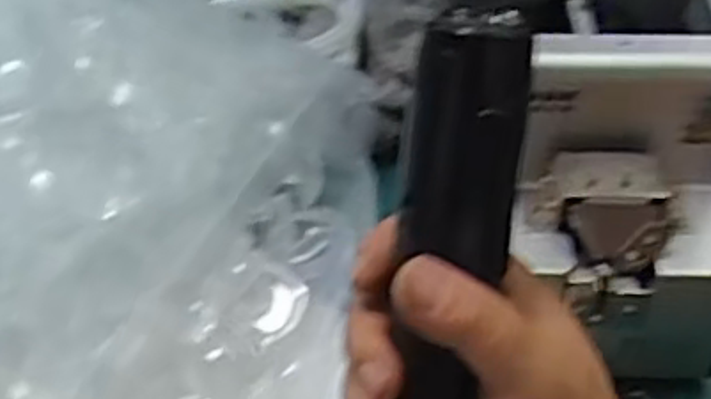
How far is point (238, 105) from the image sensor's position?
495 mm

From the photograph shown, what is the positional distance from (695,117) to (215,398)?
243 millimetres

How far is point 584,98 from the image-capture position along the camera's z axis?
1.424 ft

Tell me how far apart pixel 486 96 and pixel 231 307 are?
204 millimetres

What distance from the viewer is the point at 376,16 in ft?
1.995

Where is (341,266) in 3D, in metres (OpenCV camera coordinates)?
(-0.007, 0.034, 0.509)

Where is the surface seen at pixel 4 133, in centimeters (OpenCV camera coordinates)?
(-14.3, -2.7, 41.2)

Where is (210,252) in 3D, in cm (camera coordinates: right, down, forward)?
(-6.8, 2.5, 47.6)

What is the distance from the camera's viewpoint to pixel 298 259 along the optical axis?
20.00 inches

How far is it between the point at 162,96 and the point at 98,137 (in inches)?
1.70

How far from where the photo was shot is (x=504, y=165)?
1.061 feet

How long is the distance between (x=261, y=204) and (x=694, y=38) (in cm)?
22.1

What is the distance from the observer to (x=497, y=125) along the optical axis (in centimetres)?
31.9

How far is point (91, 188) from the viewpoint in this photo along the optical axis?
0.438 metres

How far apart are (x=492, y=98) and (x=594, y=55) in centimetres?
13.4

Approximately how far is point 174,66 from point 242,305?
0.397 feet

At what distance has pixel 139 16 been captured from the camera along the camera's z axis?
50.2 centimetres

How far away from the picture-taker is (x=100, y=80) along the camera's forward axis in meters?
0.465
